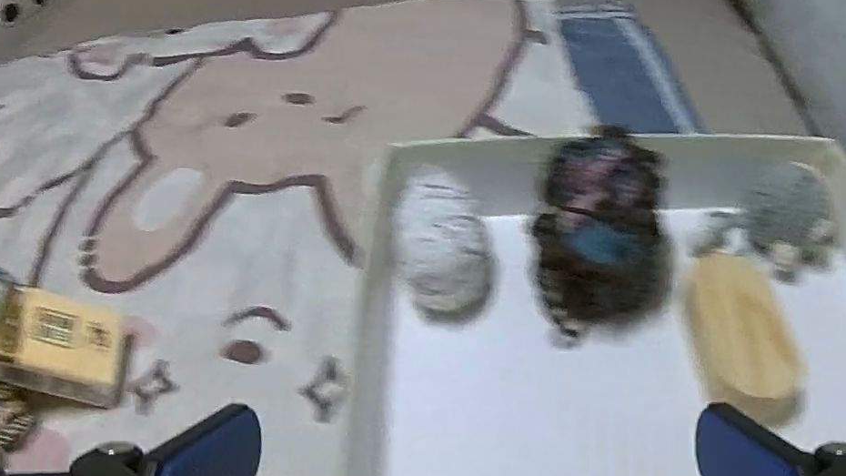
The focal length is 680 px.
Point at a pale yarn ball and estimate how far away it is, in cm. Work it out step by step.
Pixel: (441, 240)
Endpoints: (396, 249), (486, 232)
Size in pixels = sqrt((486 - 396)^2 + (249 - 232)^2) = 92 px
Physical size: about 4.6 cm
Depth = focal length * physical size / size in pixels = 680 * 4.6 / 92 = 34.0 cm
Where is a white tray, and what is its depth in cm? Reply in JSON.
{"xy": [502, 459], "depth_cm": 27.9}
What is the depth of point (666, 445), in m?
0.28
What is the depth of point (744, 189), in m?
0.38
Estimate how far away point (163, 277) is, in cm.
38.0
